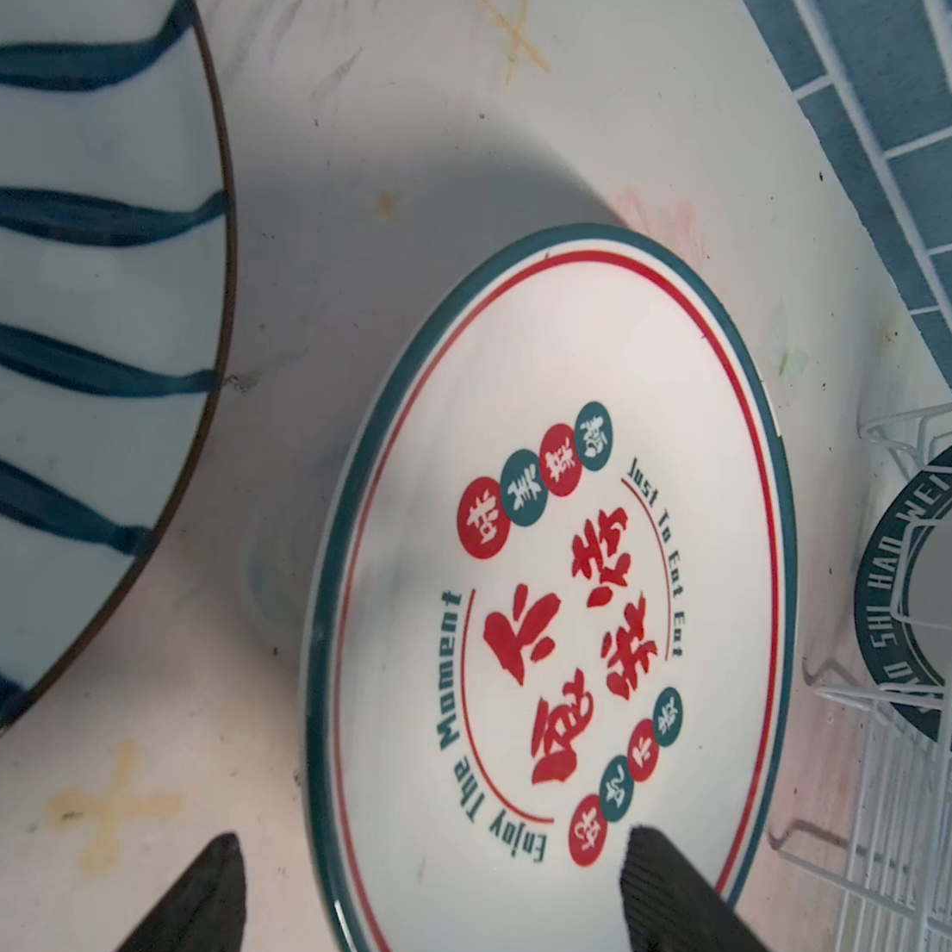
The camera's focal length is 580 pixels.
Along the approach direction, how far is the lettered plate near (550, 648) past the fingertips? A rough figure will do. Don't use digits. three inches
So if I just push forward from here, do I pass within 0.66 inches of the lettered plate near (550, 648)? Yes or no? no
